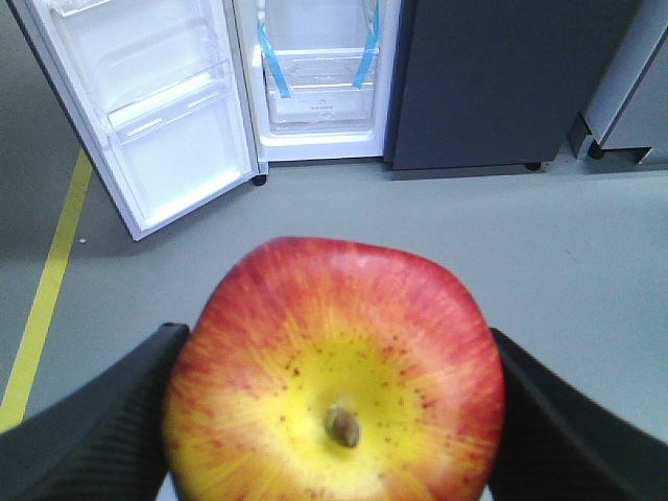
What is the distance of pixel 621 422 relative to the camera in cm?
8.2

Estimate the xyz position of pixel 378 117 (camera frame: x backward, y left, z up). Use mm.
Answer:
(-1437, -128, 329)

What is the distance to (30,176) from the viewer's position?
1.52 metres

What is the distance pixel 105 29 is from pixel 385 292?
3.229 feet

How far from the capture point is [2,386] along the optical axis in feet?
3.76

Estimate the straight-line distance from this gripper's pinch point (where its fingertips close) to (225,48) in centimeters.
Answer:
107.9

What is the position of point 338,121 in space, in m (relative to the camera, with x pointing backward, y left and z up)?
(-1.484, -0.018, 0.328)

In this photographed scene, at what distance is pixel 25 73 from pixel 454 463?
6.985 ft

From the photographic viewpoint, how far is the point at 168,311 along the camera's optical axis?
1.26 meters

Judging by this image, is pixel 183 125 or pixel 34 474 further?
pixel 183 125

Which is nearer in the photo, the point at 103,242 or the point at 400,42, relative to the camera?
the point at 400,42

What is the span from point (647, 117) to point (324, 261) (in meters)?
1.58

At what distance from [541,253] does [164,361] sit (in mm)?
1392

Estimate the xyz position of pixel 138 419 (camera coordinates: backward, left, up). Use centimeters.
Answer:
(-9.0, 3.4, -3.2)

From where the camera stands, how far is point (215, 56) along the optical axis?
3.591 ft

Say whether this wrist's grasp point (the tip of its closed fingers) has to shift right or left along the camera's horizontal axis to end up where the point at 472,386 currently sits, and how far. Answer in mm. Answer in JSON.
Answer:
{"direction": "right", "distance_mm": 26}

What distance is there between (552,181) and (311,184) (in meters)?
0.71

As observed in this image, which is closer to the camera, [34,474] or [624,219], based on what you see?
[34,474]

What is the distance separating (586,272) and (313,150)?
807mm

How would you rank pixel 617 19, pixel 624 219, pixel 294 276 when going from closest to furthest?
pixel 294 276
pixel 617 19
pixel 624 219

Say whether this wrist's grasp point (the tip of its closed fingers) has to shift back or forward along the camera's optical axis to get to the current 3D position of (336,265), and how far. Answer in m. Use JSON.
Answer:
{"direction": "back", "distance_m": 0.017}

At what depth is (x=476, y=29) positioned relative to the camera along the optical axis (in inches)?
44.78

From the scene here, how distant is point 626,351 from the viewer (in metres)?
1.20

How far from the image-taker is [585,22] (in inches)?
45.10

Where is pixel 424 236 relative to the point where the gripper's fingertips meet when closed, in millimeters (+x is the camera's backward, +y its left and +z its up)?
(-1273, -249, 26)

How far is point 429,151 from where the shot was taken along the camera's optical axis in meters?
1.44

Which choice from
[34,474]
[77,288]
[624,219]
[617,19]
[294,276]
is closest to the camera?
[34,474]
